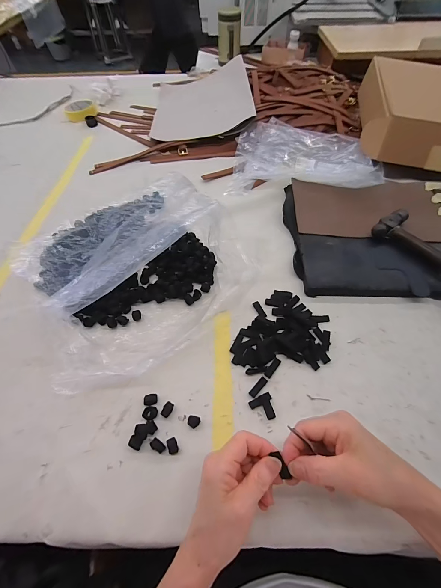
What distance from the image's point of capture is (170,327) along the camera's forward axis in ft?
1.30

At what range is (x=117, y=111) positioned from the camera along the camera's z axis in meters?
0.81

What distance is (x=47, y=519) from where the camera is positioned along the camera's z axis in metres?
0.27

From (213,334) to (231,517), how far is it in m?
0.21

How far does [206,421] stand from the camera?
0.32 m

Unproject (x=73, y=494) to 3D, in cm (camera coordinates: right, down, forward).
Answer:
(-15.8, 21.6, 28.7)

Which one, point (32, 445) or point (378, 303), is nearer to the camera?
point (32, 445)

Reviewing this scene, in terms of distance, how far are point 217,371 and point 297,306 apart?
158mm

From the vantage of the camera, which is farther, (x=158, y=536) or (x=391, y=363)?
(x=391, y=363)

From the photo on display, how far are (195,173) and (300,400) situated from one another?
50.7 centimetres

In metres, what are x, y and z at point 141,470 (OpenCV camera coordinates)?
(-0.087, 0.196, 0.296)

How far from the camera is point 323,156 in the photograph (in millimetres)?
629

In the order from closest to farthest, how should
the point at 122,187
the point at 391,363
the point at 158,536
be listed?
the point at 158,536
the point at 391,363
the point at 122,187

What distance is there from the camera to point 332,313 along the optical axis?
401mm

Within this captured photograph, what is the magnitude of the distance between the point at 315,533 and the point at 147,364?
256 millimetres

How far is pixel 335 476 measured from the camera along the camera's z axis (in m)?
0.22

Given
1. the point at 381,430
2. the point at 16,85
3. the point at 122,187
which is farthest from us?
the point at 16,85

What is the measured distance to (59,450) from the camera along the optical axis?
314 mm

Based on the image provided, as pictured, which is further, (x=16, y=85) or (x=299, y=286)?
(x=16, y=85)

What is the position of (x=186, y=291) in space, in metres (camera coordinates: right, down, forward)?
(-0.054, -0.004, 0.423)

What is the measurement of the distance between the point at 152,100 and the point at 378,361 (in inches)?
37.82

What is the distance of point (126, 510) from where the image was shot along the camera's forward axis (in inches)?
10.93

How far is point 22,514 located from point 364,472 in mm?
333
